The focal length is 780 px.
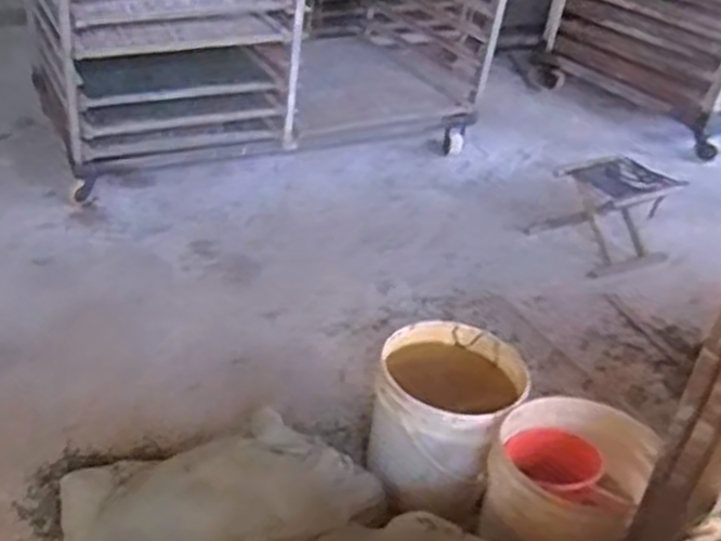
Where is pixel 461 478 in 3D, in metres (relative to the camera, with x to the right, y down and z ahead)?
(0.203, 0.463, 1.800)

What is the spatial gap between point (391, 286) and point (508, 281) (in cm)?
50.3

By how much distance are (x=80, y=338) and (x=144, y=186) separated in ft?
2.77

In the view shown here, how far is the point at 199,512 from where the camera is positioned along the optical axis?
1.46 metres

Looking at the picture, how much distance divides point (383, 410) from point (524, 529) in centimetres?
35.7

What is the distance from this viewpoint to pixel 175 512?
145.9 cm

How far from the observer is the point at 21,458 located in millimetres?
1762

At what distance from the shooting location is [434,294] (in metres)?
2.69

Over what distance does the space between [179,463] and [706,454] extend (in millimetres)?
929

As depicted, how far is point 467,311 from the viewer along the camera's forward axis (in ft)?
8.70

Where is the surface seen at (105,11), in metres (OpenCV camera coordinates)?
(-0.904, -0.919, 2.664)

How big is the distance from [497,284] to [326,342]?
806 mm

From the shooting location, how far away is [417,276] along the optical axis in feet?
8.98

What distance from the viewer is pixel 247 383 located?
214.6 cm

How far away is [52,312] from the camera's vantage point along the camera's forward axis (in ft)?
7.38

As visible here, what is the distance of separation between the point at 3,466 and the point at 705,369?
146.9 centimetres

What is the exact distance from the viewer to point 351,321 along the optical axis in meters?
2.42

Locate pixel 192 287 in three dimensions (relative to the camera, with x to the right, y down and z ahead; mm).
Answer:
(-551, 55, 2470)
